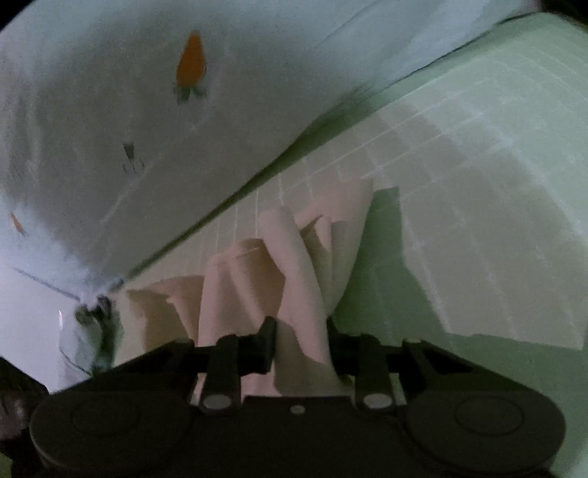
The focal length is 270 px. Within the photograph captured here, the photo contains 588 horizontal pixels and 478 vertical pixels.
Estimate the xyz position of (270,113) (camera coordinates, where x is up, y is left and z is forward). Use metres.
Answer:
(0.142, 0.031, 0.244)

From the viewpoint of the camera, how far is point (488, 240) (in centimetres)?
13.7

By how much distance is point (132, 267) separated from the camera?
39.4 cm

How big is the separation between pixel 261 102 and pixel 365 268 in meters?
0.18

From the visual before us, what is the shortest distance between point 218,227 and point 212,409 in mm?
300

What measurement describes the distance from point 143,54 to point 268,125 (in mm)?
147

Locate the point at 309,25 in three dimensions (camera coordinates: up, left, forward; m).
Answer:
(0.199, -0.006, 0.174)

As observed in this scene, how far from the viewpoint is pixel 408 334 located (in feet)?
0.47

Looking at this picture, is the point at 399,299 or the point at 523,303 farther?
the point at 399,299

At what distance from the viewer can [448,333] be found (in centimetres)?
13.0

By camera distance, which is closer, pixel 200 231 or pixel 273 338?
pixel 273 338

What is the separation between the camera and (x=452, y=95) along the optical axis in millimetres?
203

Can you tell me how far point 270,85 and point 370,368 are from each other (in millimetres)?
245

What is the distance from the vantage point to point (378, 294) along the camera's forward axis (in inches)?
6.63

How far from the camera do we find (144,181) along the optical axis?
267 millimetres

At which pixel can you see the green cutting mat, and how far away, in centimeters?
[478,184], 15.6 centimeters

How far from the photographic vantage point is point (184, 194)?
0.30 metres
